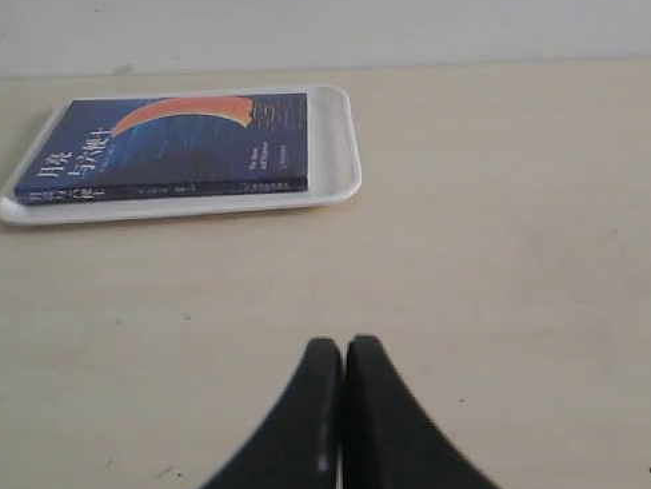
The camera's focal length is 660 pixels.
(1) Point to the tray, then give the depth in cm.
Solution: (338, 151), 52 centimeters
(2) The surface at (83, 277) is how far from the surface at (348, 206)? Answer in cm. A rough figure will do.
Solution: 18
